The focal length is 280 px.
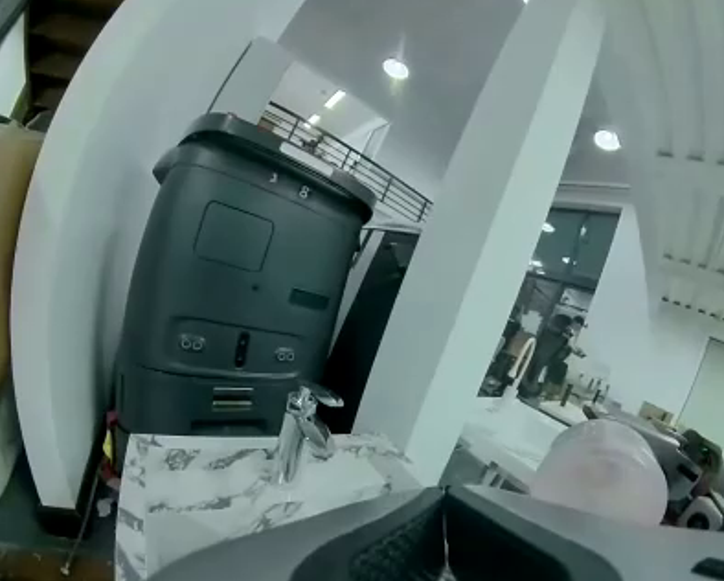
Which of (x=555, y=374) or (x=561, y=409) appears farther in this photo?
(x=555, y=374)

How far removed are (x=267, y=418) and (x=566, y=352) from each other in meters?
2.771

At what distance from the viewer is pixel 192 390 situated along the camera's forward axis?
634 millimetres

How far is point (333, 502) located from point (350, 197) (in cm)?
69.2

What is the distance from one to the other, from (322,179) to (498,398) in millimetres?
1080

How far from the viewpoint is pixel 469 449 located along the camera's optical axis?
71.4cm

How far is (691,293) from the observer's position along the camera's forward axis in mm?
2516

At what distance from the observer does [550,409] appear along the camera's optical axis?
138.5 cm

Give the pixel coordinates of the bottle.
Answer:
(599, 464)

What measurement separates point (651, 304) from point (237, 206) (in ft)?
19.337

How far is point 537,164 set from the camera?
614mm

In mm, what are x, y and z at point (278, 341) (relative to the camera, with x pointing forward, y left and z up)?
(738, 222, -126)

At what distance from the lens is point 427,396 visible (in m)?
0.594

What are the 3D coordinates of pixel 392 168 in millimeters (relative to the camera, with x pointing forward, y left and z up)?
(6495, -608, 2862)

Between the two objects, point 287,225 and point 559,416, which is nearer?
point 287,225

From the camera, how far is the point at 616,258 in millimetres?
4073

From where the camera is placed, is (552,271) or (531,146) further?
(552,271)

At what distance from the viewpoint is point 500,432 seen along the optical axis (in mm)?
800
